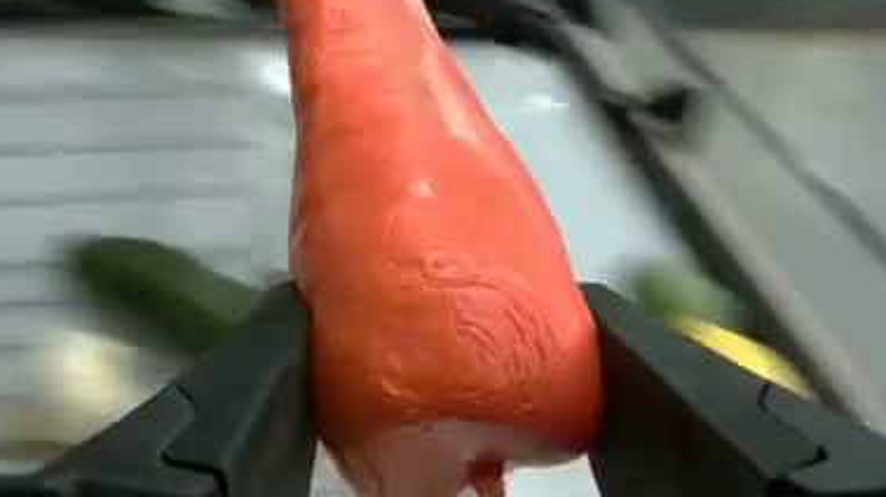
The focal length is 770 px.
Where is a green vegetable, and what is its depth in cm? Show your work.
Position in the image: (141, 277)
Edges: (140, 320), (176, 249)
Size in pixels = √((176 - 140)² + (320 - 249)²) = 80 px
True size ≈ 3.7 cm
Depth = focal length · true size / size in pixels = 770 · 3.7 / 80 = 35.6 cm
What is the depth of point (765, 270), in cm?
43.0
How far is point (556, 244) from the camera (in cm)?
10.3
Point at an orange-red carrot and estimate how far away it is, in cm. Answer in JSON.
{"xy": [453, 336], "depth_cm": 8.8}
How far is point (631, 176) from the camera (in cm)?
52.1
